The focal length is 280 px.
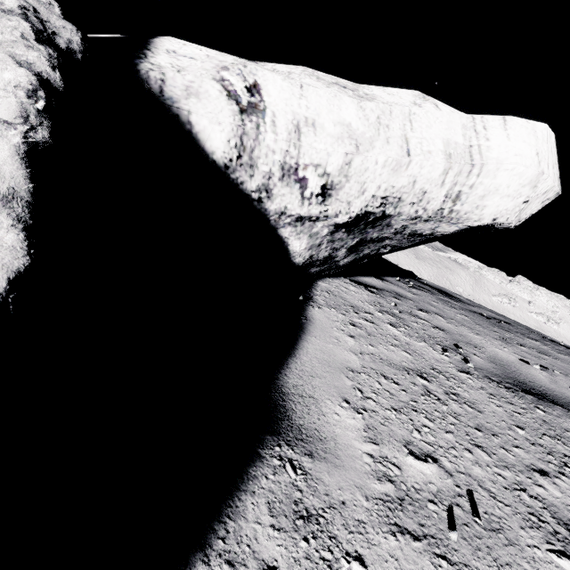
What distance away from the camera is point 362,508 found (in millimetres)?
1139

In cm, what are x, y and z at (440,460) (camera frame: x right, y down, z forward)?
(81, 91, 148)

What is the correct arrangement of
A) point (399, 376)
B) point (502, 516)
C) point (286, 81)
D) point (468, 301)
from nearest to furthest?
point (502, 516), point (399, 376), point (286, 81), point (468, 301)

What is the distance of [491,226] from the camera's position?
3059mm

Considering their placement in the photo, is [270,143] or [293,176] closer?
[270,143]

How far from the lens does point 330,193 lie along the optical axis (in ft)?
8.38

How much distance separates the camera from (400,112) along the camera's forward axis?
8.50ft

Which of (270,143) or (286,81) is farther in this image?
(286,81)

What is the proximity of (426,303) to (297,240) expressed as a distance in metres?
2.64

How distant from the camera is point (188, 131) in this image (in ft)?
6.45

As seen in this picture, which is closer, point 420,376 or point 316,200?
point 420,376

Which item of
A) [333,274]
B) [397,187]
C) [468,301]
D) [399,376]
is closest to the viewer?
[399,376]

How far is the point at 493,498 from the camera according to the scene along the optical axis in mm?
1354

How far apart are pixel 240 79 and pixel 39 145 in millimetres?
1686

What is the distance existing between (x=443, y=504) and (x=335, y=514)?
531 mm

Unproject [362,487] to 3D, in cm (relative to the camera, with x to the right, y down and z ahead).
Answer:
(33, 87, 122)

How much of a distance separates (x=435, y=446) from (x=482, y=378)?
1.27m

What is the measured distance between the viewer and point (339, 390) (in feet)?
5.87

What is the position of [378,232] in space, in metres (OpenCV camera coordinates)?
(1.04, -0.58, 3.16)

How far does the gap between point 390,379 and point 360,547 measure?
1.19m

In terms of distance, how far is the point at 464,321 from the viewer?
13.2 ft

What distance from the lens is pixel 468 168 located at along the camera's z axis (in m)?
2.61

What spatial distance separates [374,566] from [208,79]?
2.84 meters
